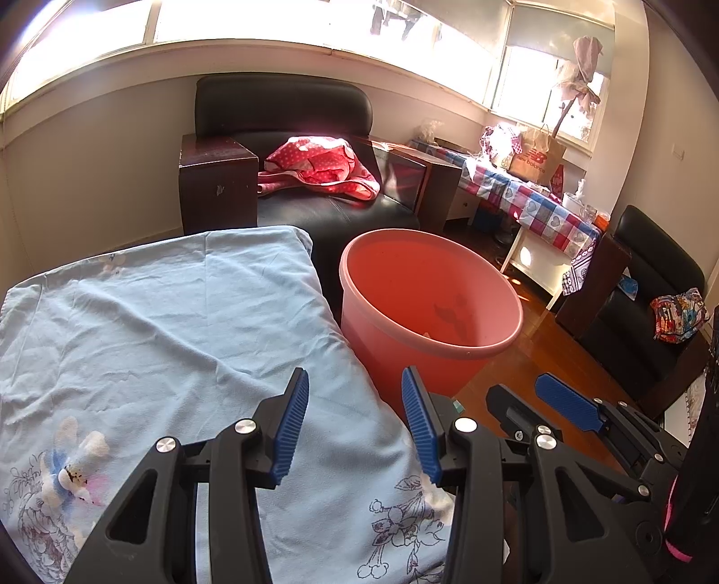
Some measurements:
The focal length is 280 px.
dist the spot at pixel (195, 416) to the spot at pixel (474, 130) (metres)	2.482
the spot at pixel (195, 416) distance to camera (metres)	0.176
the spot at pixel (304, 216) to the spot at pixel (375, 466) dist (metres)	0.700
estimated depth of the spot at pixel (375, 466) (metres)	0.170
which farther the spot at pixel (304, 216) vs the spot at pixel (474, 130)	spot at pixel (474, 130)
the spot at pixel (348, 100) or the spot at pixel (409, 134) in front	spot at pixel (348, 100)
